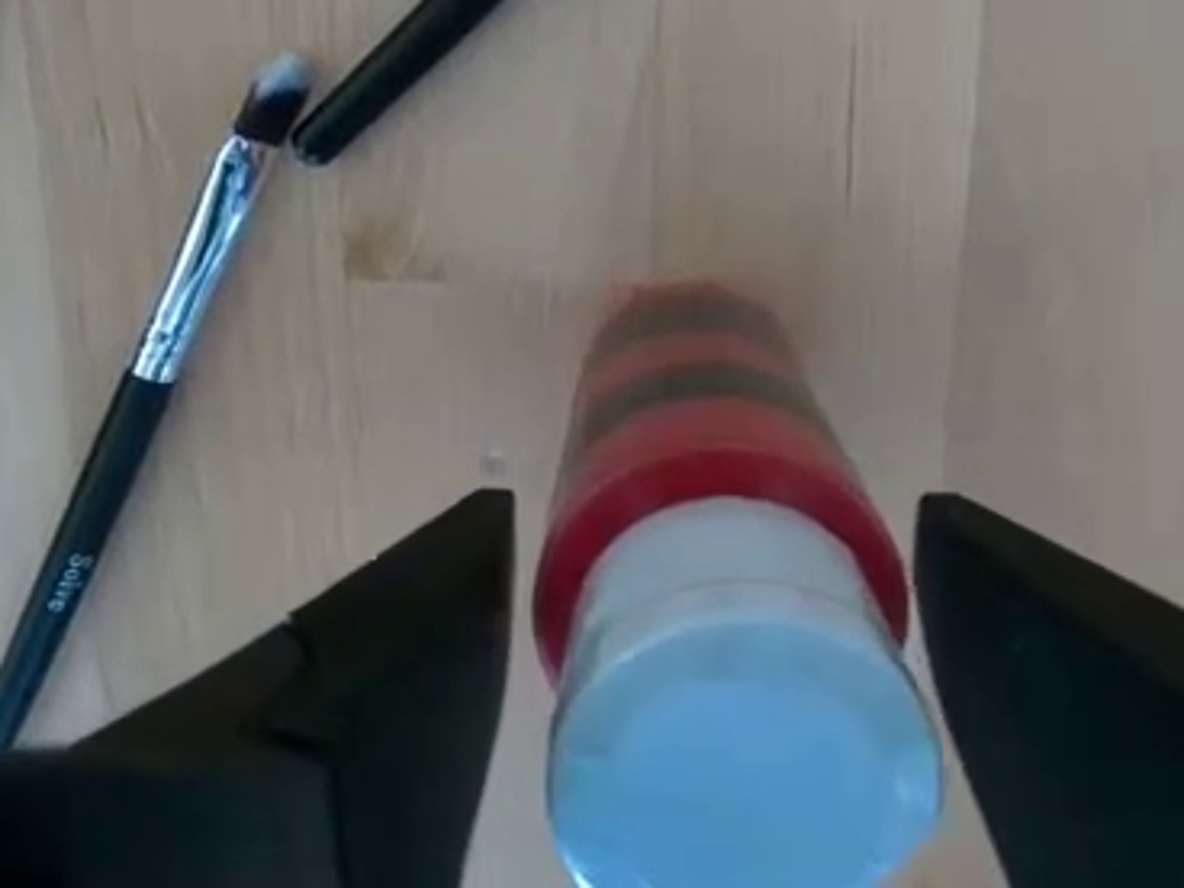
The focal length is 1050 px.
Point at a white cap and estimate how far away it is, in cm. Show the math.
Location: (744, 751)
Edge pixels: (558, 722), (928, 722)
Size in the image = 928 - 558 = 370 px
True size ≈ 2.4 cm
Depth = focal length × true size / size in the image = 1050 × 2.4 / 370 = 6.8 cm
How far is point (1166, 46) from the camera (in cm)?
15.0
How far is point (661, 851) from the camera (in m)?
0.070
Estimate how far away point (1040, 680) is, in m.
0.082
